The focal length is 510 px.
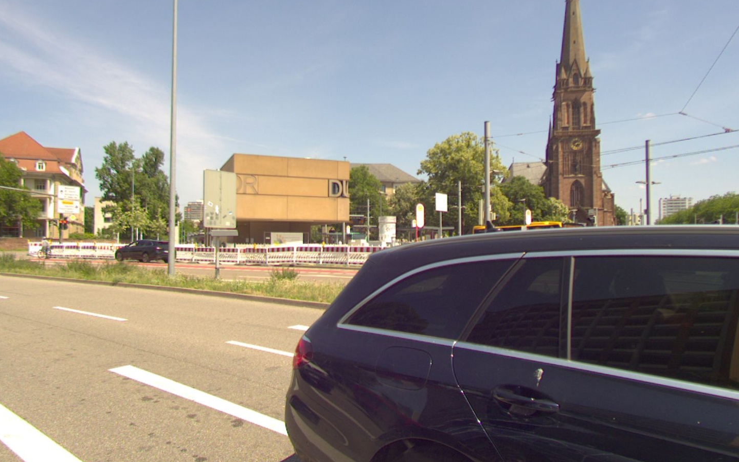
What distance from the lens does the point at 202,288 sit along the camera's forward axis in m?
13.0

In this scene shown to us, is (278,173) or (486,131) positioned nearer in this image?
(486,131)

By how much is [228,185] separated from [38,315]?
20.6 ft

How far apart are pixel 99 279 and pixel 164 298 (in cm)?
536

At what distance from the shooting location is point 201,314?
31.7 ft

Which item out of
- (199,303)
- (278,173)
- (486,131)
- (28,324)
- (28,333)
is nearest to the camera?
(28,333)

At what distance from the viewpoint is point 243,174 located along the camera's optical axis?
37.4 m

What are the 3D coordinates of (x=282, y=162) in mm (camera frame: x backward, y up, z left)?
(-38574, 5063, 6790)

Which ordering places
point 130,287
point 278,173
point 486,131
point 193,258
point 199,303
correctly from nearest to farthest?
point 199,303 → point 130,287 → point 486,131 → point 193,258 → point 278,173

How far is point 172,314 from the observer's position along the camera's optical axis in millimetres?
9677

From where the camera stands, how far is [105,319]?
9.11 metres

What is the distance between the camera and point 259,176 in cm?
3788

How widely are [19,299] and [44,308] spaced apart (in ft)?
9.01

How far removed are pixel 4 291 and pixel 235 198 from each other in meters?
7.22

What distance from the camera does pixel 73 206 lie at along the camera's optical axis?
44.2 metres

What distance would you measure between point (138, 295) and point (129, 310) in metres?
2.87

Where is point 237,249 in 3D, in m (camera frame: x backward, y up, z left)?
(-38.35, -1.37, 10.10)

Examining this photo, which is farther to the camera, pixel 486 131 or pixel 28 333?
pixel 486 131

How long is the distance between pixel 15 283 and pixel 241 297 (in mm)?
11168

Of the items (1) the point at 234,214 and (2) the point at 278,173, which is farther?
(2) the point at 278,173

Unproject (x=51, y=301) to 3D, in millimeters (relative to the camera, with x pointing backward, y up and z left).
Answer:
(-11948, -1628, 7603)

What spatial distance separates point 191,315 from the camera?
9.58m

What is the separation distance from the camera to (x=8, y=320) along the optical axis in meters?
9.22
